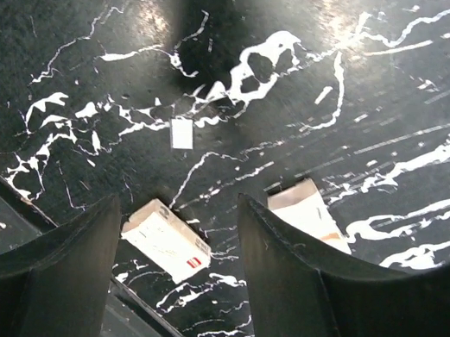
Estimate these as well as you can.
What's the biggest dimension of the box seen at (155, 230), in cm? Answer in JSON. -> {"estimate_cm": 5.9}
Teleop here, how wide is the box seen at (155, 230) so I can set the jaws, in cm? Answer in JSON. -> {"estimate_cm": 3.3}
